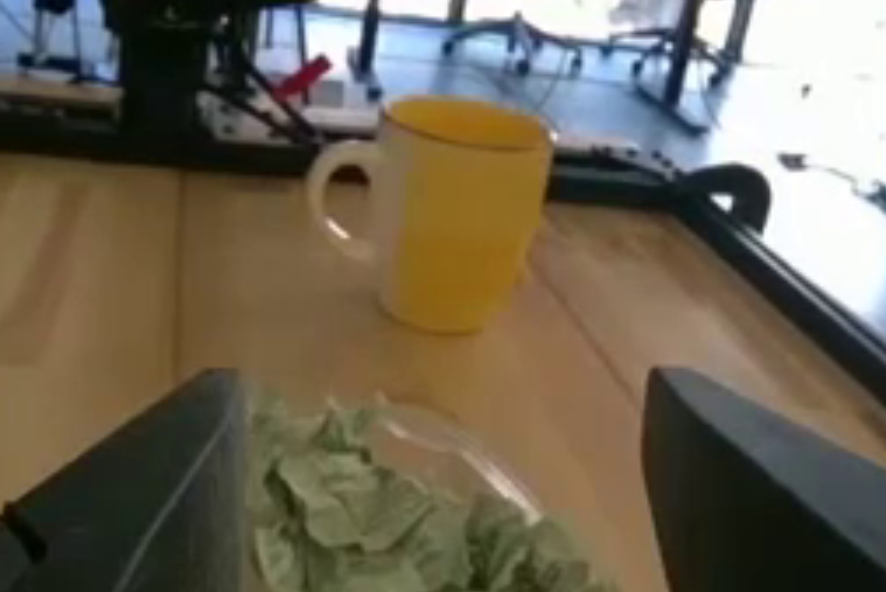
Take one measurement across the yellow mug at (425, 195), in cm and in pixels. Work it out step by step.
Real size ≈ 11.0 cm
Opposite edges: (395, 315), (449, 101)
Size in the image = √((449 − 395)² + (315 − 101)²) = 221 px
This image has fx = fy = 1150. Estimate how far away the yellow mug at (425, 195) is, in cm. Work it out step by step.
Depth = focal length × real size ÷ size in the image = 1150 × 11.0 ÷ 221 = 57.2 cm
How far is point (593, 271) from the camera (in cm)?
68.6
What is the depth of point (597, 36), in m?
4.79
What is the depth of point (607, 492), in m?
0.45
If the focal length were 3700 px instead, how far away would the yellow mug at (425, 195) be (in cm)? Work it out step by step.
Depth = focal length × real size ÷ size in the image = 3700 × 11.0 ÷ 221 = 184.2 cm
